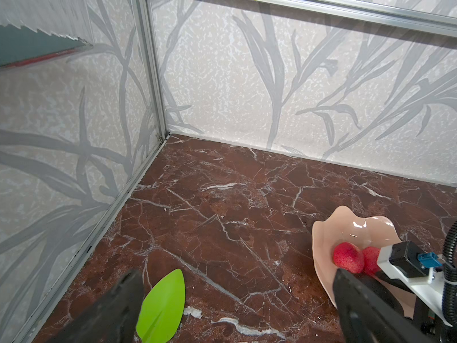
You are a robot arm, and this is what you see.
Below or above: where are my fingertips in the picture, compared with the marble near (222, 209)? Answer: Below.
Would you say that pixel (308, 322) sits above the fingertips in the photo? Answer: No.
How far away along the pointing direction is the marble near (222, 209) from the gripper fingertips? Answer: Approximately 33.3 cm.
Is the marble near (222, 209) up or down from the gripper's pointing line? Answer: Down.
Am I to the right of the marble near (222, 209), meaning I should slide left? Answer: Yes.
